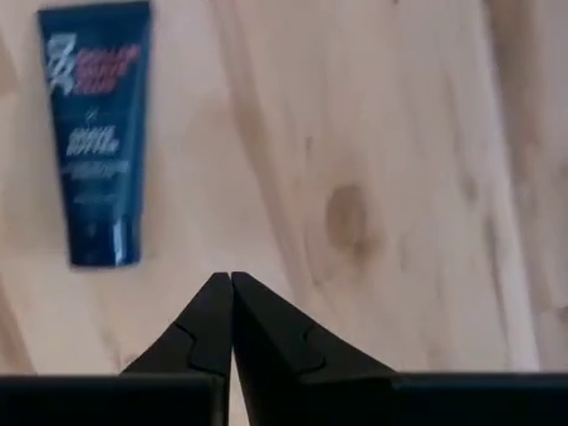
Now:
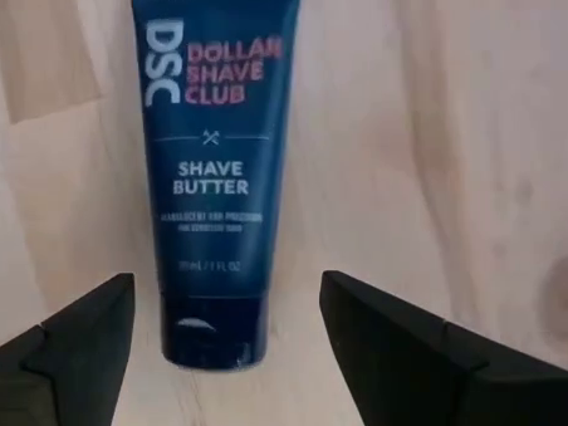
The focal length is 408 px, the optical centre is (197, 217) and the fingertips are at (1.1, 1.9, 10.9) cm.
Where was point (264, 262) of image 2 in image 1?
[132, 195]
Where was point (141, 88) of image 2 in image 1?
[45, 84]
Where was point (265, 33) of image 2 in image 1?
[129, 43]
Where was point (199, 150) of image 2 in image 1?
[84, 123]
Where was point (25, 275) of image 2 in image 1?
out of view
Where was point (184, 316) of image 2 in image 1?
[80, 234]
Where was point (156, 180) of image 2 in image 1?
[57, 145]
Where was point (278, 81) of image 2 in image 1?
[138, 74]
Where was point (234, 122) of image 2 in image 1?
[108, 103]
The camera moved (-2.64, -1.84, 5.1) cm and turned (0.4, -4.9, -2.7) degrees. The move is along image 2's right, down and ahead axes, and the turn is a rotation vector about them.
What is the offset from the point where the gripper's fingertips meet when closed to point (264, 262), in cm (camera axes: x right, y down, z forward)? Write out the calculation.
Same point in image 1: (132, 195)
Lens distortion: small
With the camera's turn undone = (132, 195) rotated by (-0.4, 4.9, 2.7) degrees = (168, 196)
Parallax in x = 168 - 264 = -96 px
Pixels from centre = 168 - 197 = -29 px
Depth = (focal length * move right - pixels from centre * move ahead) / parallax = (408 * (-2.64) - (-29) * 5.1) / (-96) = (-1077.12 - (-147.9)) / (-96) = -929.22 / (-96) = 9.7 cm
Right of the camera = (x - centre x) * depth / focal length = (264 - 197) * 9.7 / 408 = 1.6 cm
Down from the camera = (y - centre y) * depth / focal length = (262 - 217) * 9.7 / 408 = 1.1 cm
From the fingertips = (right, down, depth) - fingertips = (1.6, 1.1, 9.7) - (1.1, 1.9, 10.9) = (0.5, -0.8, -1.2) cm
If I closed now, would that point be between the fingertips? maybe
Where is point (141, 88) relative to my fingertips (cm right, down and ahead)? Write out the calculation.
Same point in image 1: (45, 84)
Lens distortion: small
With the camera's turn undone = (45, 84) rotated by (-0.4, 4.9, 2.7) degrees = (90, 85)
Parallax in x = 90 - 141 = -51 px
Pixels from centre = 90 - 197 = -107 px
Depth = (focal length * move right - pixels from centre * move ahead) / parallax = (408 * (-2.64) - (-107) * 5.1) / (-51) = (-1077.12 - (-545.7)) / (-51) = -531.42 / (-51) = 10.4 cm
Right of the camera = (x - centre x) * depth / focal length = (141 - 197) * 10.4 / 408 = -1.4 cm
Down from the camera = (y - centre y) * depth / focal length = (88 - 217) * 10.4 / 408 = -3.3 cm
From the fingertips = (right, down, depth) - fingertips = (-1.4, -3.3, 10.4) - (1.1, 1.9, 10.9) = (-2.5, -5.2, -0.5) cm
If I closed now, would that point be between the fingertips? no
